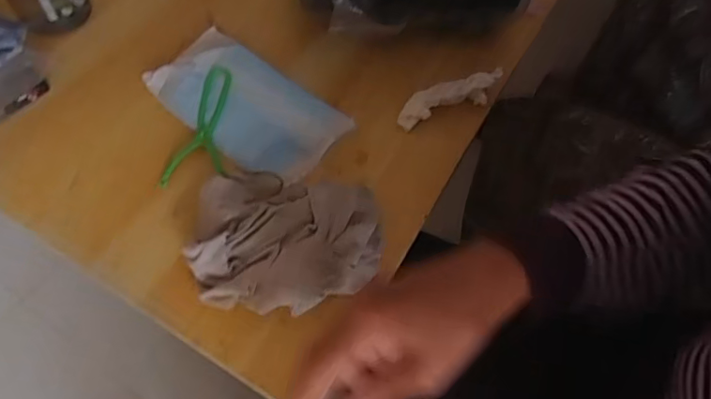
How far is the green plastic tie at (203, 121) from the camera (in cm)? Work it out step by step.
Endpoints: (220, 65), (166, 186)
Physical size: about 12.8 cm
Size in the image = sqrt((220 - 166)^2 + (186 - 65)^2) = 133 px
Focal length: about 550 px
Distance = focal length * physical size / size in the image = 550 * 12.8 / 133 = 52.9 cm
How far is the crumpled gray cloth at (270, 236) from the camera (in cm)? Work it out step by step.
Endpoints: (183, 250), (382, 248)
Physical size: about 16.5 cm
Size in the image = sqrt((382 - 183)^2 + (250 - 248)^2) = 199 px
Distance = focal length * physical size / size in the image = 550 * 16.5 / 199 = 45.6 cm
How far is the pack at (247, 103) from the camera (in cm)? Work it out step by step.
Endpoints: (173, 60), (320, 161)
Physical size: about 17.8 cm
Size in the image = sqrt((320 - 173)^2 + (161 - 60)^2) = 178 px
Distance = focal length * physical size / size in the image = 550 * 17.8 / 178 = 55.0 cm
